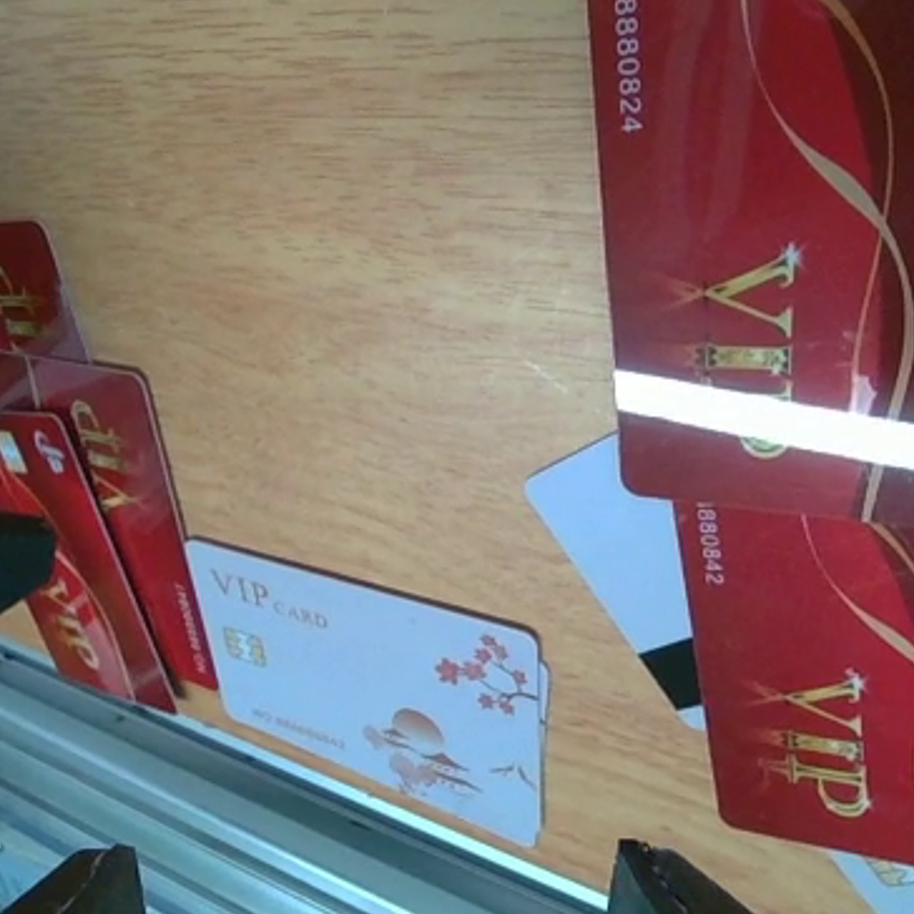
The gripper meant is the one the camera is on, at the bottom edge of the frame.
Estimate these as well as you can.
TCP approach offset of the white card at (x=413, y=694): 10.2 cm
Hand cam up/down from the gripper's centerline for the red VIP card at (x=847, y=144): up
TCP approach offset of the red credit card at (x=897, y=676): 5.1 cm
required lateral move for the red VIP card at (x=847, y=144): right
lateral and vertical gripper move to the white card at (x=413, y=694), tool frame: 0.7 cm right / 4.5 cm down
